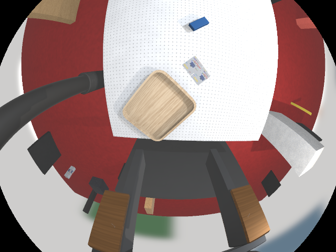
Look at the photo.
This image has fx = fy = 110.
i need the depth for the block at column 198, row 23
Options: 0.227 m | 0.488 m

0.227 m

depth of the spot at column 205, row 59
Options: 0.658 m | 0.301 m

0.301 m

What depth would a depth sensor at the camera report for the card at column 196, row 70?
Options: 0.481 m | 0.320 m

0.320 m

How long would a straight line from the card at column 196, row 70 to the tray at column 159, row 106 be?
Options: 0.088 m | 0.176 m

0.176 m

